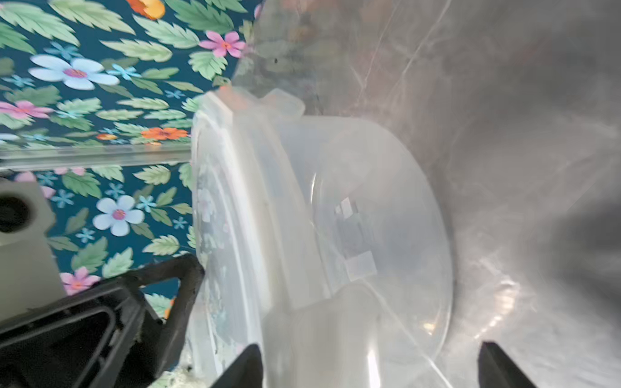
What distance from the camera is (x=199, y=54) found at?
0.45 metres

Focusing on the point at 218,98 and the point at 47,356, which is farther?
the point at 47,356

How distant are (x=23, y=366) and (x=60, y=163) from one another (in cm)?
71.8

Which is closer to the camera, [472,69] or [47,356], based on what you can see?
[472,69]

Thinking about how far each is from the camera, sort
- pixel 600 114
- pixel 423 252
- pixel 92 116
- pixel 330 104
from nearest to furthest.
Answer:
pixel 600 114 < pixel 423 252 < pixel 330 104 < pixel 92 116

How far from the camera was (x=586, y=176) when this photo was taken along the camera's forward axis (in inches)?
3.20

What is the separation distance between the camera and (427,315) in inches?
5.54

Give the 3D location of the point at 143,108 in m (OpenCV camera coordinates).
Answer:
(-0.291, -0.144, 0.594)

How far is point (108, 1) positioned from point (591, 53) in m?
0.42

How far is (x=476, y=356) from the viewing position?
12.4cm

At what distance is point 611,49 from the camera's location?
0.238 feet

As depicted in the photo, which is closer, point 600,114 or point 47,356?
point 600,114

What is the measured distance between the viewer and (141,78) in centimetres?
49.5

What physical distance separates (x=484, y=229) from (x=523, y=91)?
0.05 meters

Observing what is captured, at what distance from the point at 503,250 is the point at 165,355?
192 mm

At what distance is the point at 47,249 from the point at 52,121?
1.674 feet

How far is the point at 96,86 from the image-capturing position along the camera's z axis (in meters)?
0.51

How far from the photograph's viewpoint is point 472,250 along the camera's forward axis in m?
0.12

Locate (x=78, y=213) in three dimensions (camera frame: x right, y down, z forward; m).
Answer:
(-0.510, 0.039, 0.775)

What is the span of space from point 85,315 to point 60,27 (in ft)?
1.19

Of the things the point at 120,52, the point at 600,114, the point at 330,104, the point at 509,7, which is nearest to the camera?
the point at 600,114

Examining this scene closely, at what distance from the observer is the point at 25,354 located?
0.530ft

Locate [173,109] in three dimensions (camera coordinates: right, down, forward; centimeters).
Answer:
(-24.8, -14.8, 61.2)
